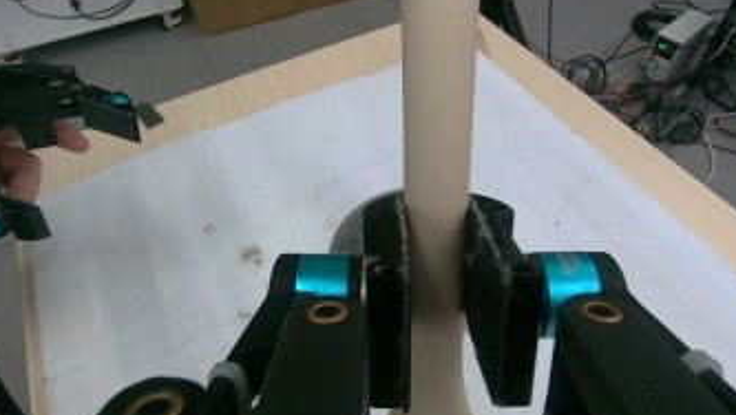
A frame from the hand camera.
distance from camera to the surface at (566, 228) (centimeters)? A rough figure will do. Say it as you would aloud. forty-one centimetres
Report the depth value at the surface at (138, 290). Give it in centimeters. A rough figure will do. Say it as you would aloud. forty centimetres
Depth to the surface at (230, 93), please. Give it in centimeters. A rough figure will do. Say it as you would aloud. fifty-eight centimetres
